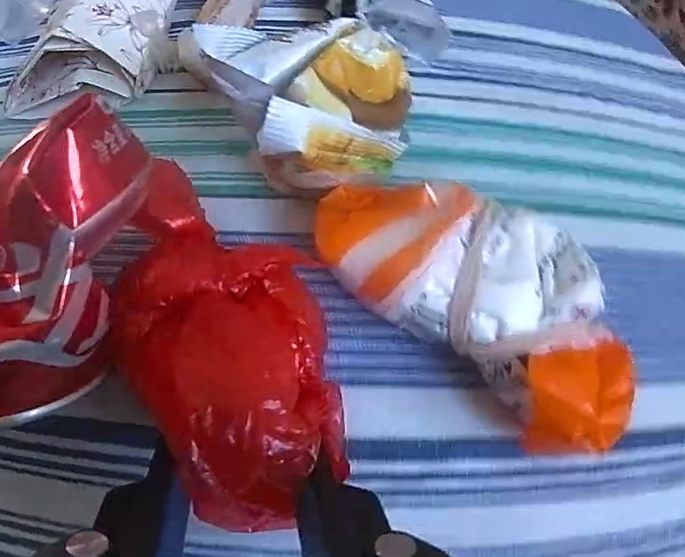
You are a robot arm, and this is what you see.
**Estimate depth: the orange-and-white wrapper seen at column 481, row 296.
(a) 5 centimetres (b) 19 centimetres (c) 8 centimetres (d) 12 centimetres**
(d) 12 centimetres

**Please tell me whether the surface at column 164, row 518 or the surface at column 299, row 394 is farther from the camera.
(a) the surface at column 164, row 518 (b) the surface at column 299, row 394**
(b) the surface at column 299, row 394

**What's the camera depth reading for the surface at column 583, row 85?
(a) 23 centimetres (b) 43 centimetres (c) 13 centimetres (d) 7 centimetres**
(a) 23 centimetres

